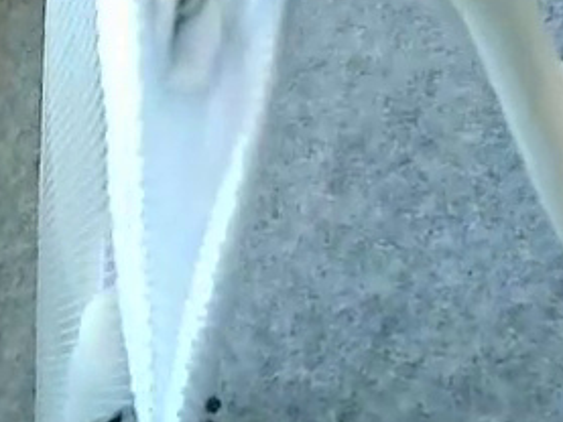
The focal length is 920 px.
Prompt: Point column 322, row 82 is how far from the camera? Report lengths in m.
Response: Roughly 0.319 m.

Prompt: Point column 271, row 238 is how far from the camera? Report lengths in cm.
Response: Roughly 29.7 cm.

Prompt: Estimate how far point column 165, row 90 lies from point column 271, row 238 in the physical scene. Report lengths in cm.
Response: Roughly 18.0 cm.

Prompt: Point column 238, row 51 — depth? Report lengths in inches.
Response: Roughly 4.8 in.

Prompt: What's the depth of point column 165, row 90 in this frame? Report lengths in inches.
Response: Roughly 4.7 in.

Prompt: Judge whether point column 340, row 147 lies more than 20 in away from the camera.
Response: No.

